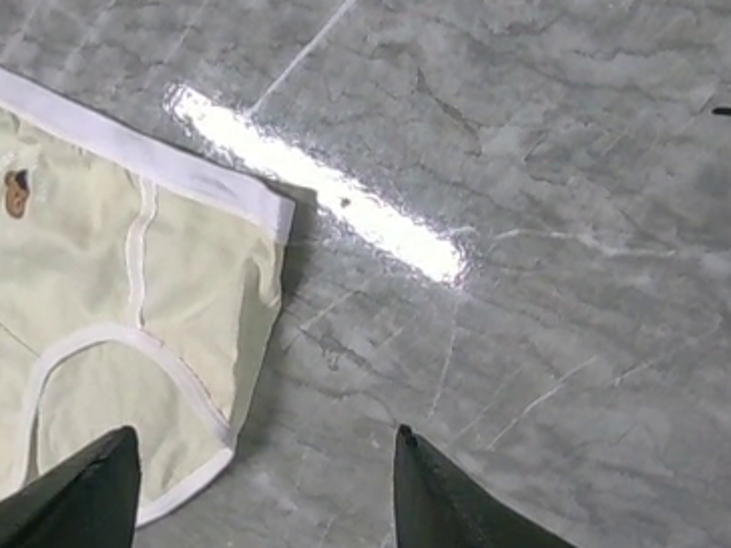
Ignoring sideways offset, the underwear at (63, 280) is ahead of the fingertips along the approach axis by 0.167 metres.
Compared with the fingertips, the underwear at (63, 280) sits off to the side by 0.097 metres left.
